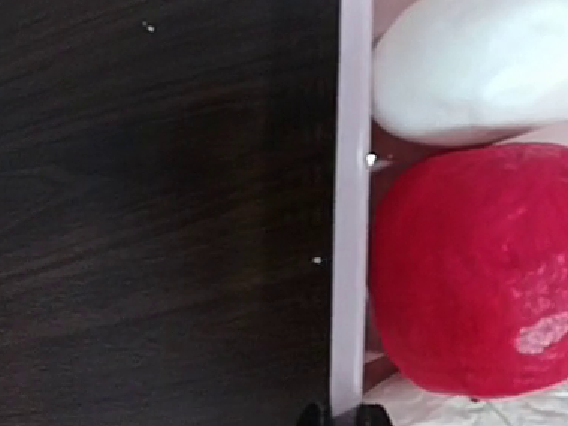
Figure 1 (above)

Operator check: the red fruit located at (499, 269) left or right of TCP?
right
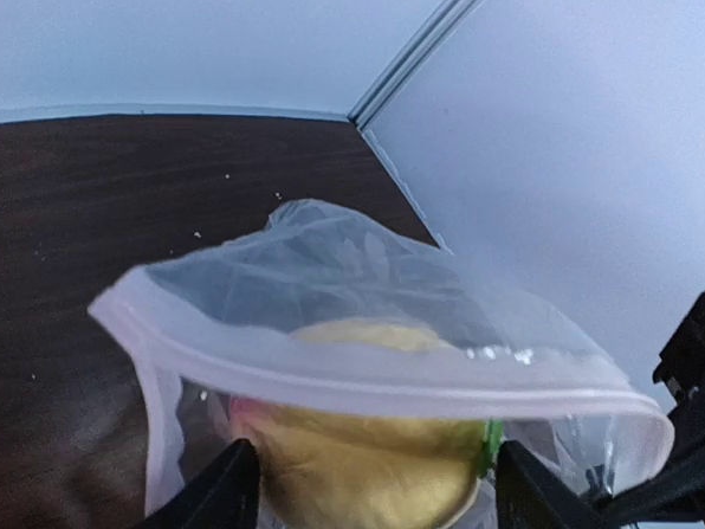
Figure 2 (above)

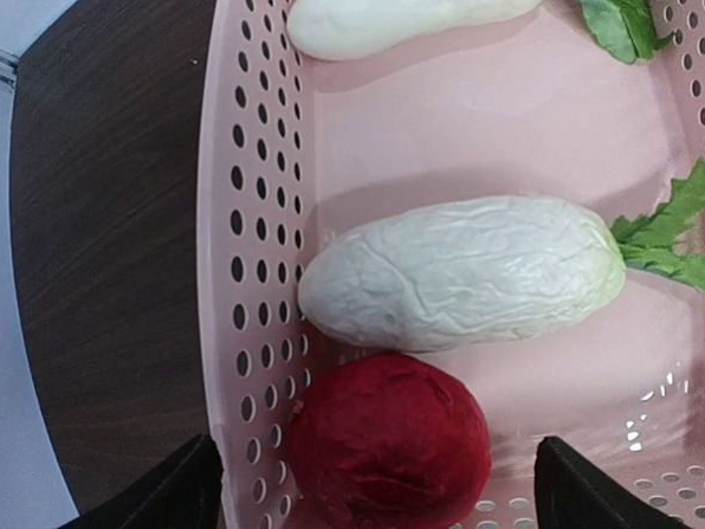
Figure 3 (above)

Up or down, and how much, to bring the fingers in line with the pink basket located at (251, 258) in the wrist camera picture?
3.3 cm up
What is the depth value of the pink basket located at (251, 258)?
12.9 cm
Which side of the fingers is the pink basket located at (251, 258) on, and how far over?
4.2 cm to the left
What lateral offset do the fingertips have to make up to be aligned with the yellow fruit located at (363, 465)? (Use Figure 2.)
0.3 cm to the left
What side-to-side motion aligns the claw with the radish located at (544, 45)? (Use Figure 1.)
5.1 cm to the right
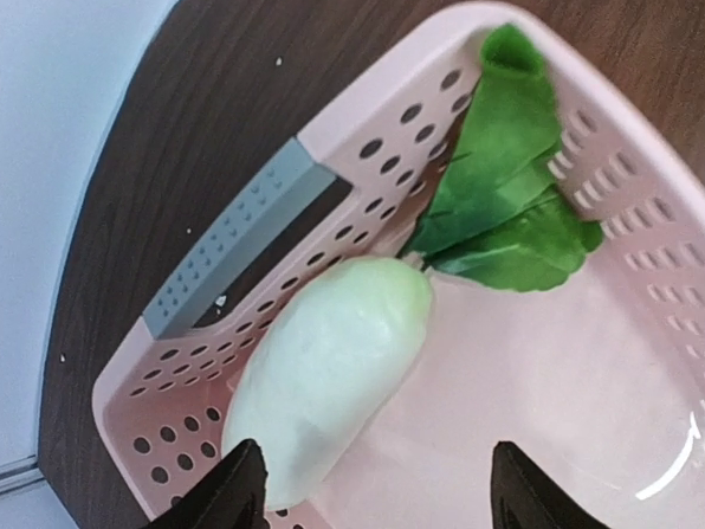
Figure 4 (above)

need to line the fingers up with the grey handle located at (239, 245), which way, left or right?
left
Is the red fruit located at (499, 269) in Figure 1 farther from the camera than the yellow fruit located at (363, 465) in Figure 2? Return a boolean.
true
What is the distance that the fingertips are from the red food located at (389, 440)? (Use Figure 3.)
1.4 cm
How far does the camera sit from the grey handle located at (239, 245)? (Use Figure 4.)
10.4 cm
